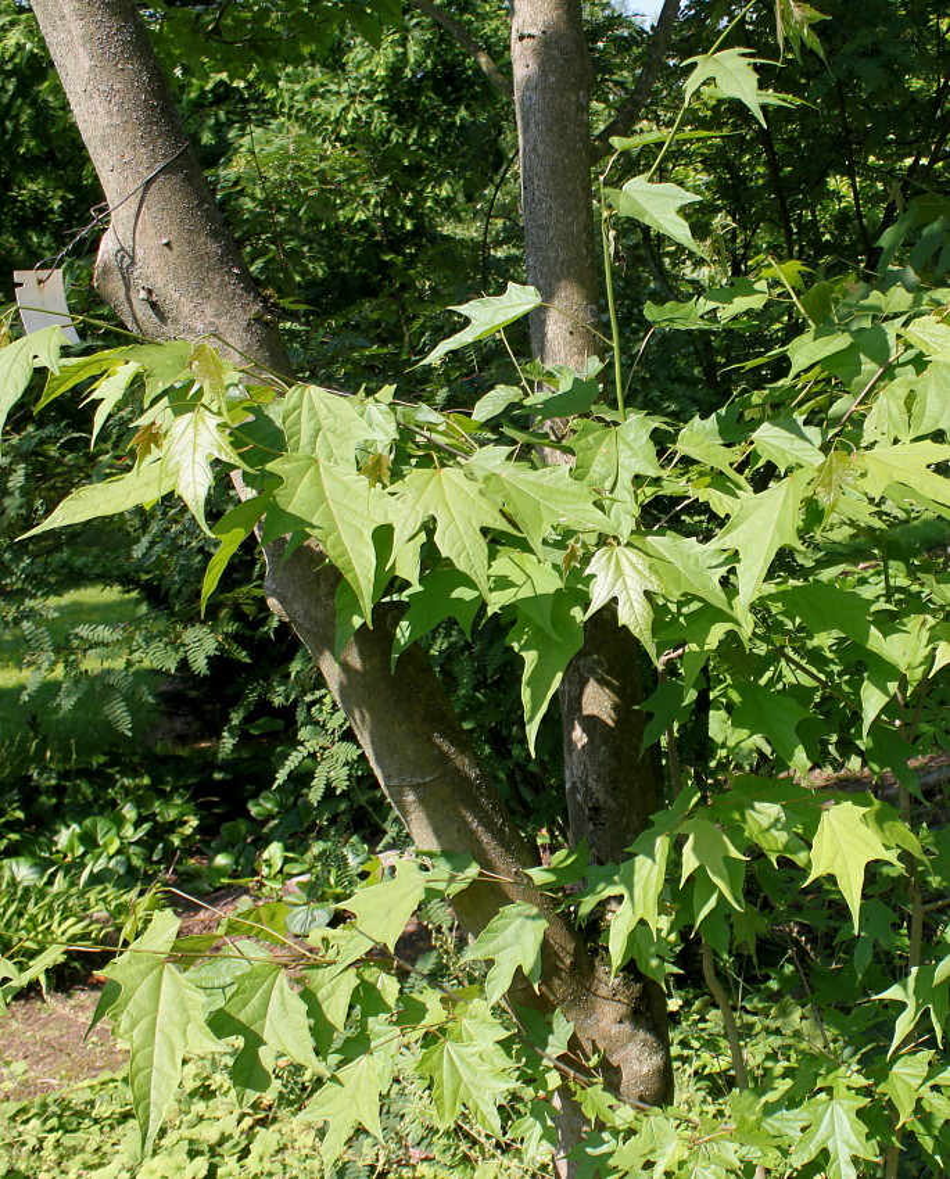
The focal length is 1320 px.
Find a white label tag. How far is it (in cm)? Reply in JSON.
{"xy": [43, 301], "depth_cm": 118.6}
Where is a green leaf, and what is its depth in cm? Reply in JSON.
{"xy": [156, 1022], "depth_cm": 109.9}
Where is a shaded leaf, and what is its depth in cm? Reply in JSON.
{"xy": [110, 497], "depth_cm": 107.3}
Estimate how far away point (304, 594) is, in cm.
138.5
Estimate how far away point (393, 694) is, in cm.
138.6
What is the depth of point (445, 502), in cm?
104.6
